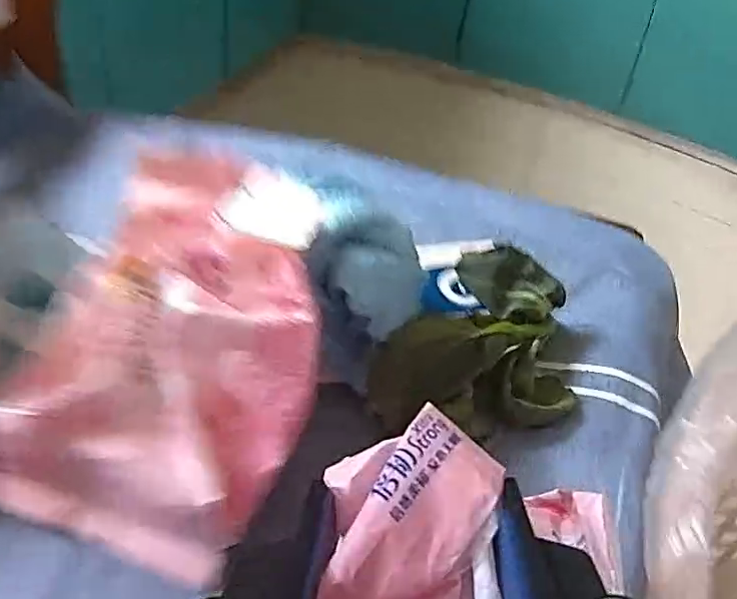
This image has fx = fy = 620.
The distance from the camera to the tiled floor located at 526,134 is 1.323 m.
Taking depth into account, the spot at 132,529 and the blue-grey wad located at 365,274 are 0.109 m apart.
Weighing the large pink plastic bag located at 165,395 against the dark green crumpled wrapper located at 485,346 for camera distance, the nearer is the large pink plastic bag.
Measured from the camera, the blue-grey wad located at 365,274 is 0.197 m away.
The distance of the dark green crumpled wrapper located at 485,346 from the large pink plastic bag located at 165,395 is about 0.110 m.
The spot at 132,529 lies at roughly 0.172 m from the camera.
Measured from the camera, the farther of the spot at 470,145 and the spot at 90,144 is the spot at 470,145.
The spot at 71,533 has a depth from the camera of 0.181 m.
